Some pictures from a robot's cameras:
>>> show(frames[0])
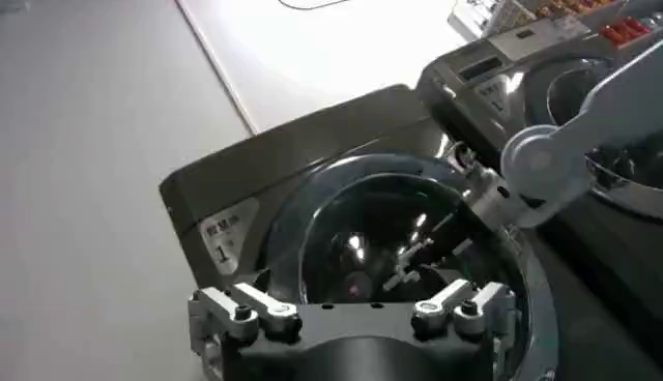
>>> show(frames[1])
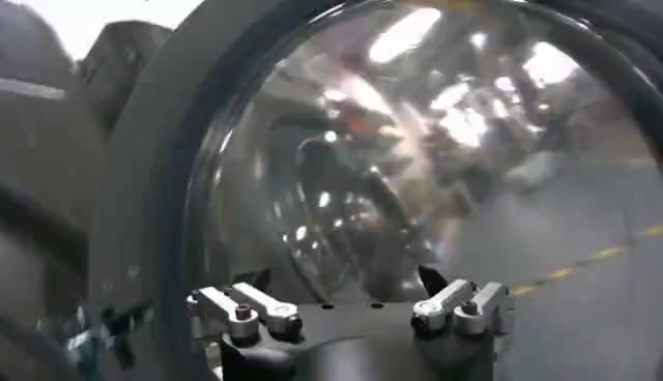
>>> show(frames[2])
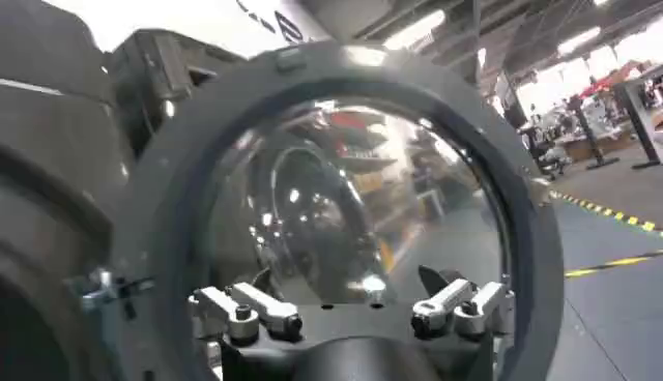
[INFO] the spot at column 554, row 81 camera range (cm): 717
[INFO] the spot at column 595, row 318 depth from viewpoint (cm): 111
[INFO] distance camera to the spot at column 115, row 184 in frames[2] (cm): 42
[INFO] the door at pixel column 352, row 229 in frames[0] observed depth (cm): 70
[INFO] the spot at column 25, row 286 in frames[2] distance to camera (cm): 32
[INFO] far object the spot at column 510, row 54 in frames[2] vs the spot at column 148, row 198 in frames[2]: spot at column 510, row 54 in frames[2]
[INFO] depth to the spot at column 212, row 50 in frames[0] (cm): 208
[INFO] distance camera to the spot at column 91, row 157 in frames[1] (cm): 34
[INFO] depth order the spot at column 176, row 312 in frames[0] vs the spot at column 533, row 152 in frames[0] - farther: spot at column 176, row 312 in frames[0]
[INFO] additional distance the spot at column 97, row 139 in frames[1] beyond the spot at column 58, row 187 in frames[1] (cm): 6
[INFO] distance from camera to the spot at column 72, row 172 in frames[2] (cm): 38
